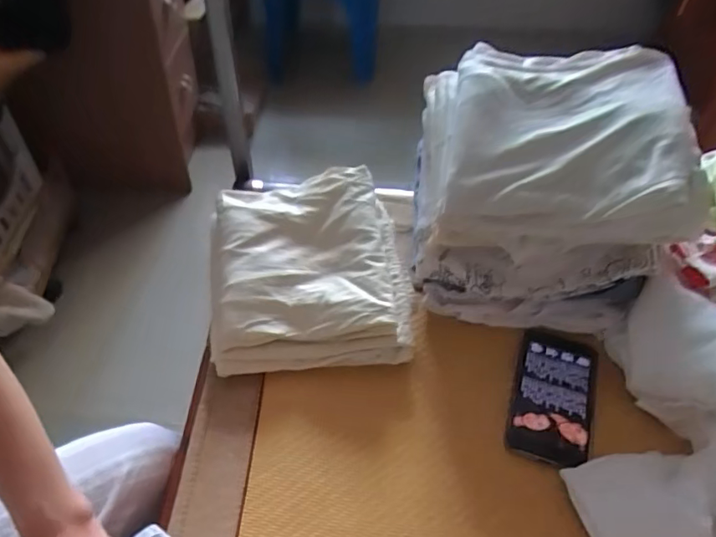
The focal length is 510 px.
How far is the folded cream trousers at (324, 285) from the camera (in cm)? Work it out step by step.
Edge pixels: (331, 168), (331, 367)
True size across the line of sight ≈ 21.4 cm
Size in pixels = 367 - 168 = 199 px
Depth = focal length × true size / size in pixels = 510 × 21.4 / 199 = 54.8 cm
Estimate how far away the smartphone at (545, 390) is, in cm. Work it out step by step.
Edge pixels: (562, 335), (544, 462)
True size across the line of sight ≈ 12.5 cm
Size in pixels = √((562 - 544)² + (462 - 335)²) = 128 px
Depth = focal length × true size / size in pixels = 510 × 12.5 / 128 = 49.8 cm
